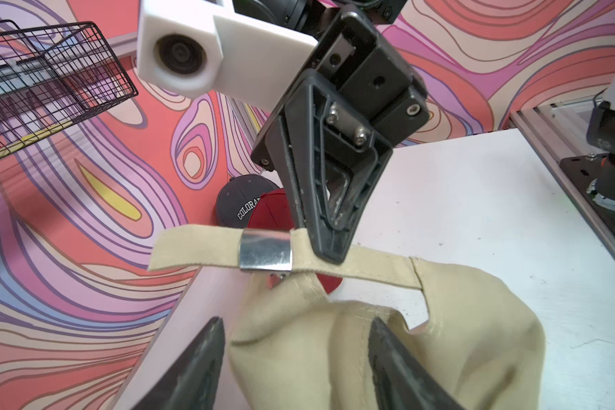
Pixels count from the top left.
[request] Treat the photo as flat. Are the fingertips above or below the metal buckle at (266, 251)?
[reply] below
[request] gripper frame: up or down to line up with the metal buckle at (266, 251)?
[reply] up
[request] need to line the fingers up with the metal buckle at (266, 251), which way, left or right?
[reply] left
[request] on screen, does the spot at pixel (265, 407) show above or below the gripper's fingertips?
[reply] below
